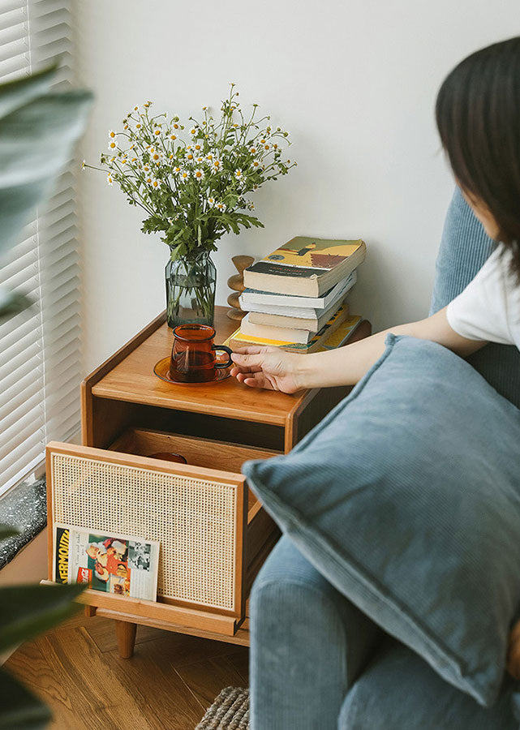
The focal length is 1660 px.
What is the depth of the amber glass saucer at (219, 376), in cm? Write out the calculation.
Opposite edges: (153, 367), (225, 379)
True size ≈ 14.1 cm
Size in the image = √((225 - 153)² + (379 - 367)²) = 73 px
Distance from the camera = focal length · true size / size in the image = 1660 · 14.1 / 73 = 320.6 cm
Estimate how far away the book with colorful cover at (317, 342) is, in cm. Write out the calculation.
Opposite edges: (225, 340), (363, 321)
True size ≈ 27.2 cm
Size in the image = √((363 - 225)² + (340 - 321)²) = 139 px
Distance from the camera = focal length · true size / size in the image = 1660 · 27.2 / 139 = 324.8 cm
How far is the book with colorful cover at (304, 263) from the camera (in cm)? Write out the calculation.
Opposite edges: (248, 266), (351, 273)
True size ≈ 20.2 cm
Size in the image = √((351 - 248)² + (273 - 266)²) = 103 px
Distance from the camera = focal length · true size / size in the image = 1660 · 20.2 / 103 = 325.6 cm
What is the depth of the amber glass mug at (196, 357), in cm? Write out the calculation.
Opposite edges: (171, 354), (231, 354)
True size ≈ 11.5 cm
Size in the image = 231 - 171 = 60 px
Distance from the camera = focal length · true size / size in the image = 1660 · 11.5 / 60 = 318.2 cm
